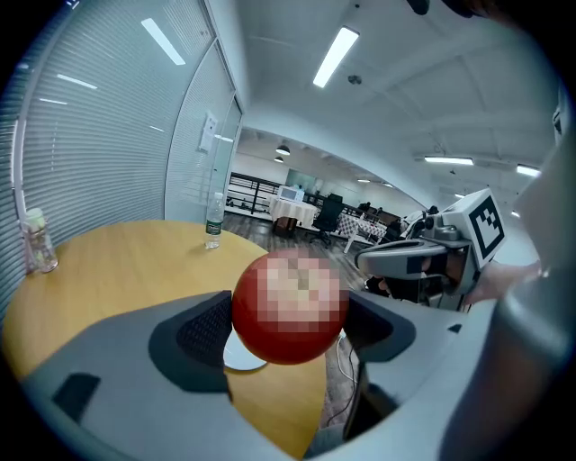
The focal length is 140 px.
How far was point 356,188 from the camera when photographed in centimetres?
494.7

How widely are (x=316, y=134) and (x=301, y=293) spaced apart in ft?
11.920

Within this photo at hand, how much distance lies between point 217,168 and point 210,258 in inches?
87.64

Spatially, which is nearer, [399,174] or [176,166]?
[176,166]

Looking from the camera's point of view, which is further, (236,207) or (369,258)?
(236,207)

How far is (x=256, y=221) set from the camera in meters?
3.289

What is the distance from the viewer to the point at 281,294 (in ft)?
0.202

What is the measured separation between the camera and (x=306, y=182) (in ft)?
15.159

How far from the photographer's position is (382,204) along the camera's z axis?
5158 millimetres

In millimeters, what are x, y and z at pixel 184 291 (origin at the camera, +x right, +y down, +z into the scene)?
(-288, 172, 302)

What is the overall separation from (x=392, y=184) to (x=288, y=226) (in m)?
3.561

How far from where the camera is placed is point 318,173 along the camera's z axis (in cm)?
458.7

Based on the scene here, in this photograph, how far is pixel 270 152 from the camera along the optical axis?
4.148 meters

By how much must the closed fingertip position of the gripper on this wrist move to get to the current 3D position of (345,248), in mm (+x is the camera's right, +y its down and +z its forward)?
(1291, 401, 2839)

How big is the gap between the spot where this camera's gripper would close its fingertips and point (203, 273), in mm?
411

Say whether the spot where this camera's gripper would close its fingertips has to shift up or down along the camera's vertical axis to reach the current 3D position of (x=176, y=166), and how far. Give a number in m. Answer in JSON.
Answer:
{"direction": "up", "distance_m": 0.659}

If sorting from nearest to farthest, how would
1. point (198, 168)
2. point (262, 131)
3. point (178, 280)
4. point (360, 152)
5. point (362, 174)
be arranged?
point (178, 280)
point (198, 168)
point (262, 131)
point (360, 152)
point (362, 174)

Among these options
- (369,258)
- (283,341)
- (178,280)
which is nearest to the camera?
(283,341)

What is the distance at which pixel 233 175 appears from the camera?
3.370m

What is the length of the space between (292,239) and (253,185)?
198.2 centimetres

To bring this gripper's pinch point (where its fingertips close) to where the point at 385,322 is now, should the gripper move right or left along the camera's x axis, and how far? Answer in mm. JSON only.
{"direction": "right", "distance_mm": 33}

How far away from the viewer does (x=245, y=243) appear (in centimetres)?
65.9

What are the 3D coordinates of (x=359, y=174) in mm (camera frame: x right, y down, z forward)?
(2788, -2153, 4751)

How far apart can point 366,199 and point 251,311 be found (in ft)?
20.153

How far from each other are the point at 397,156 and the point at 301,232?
3.772 metres

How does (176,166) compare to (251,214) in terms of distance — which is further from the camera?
(251,214)

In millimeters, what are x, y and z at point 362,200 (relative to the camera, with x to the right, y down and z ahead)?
(3036, -1185, 5113)
